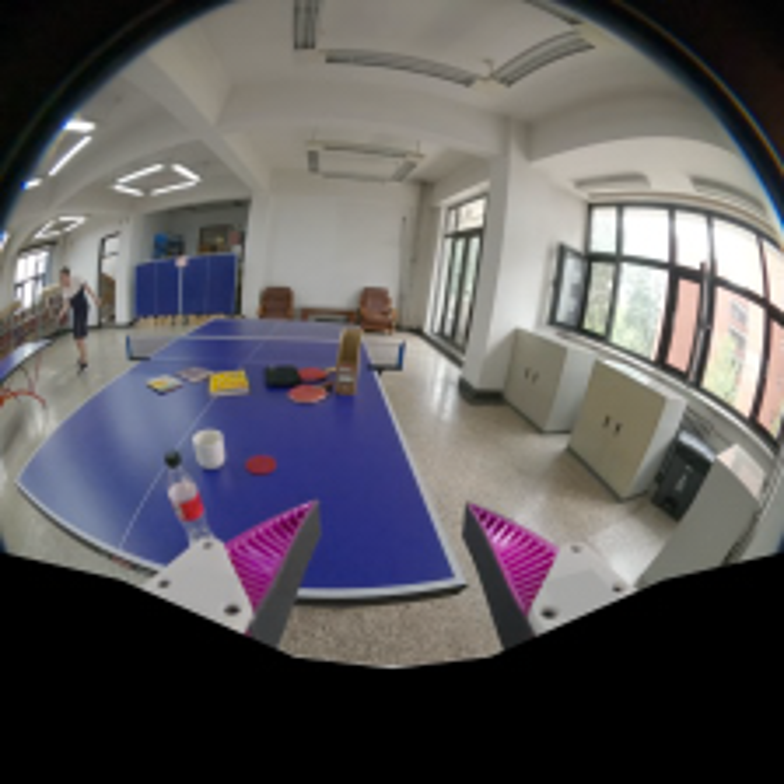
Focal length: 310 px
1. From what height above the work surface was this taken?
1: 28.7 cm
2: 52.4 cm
2
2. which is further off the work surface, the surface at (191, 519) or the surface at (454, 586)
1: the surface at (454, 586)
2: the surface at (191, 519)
2
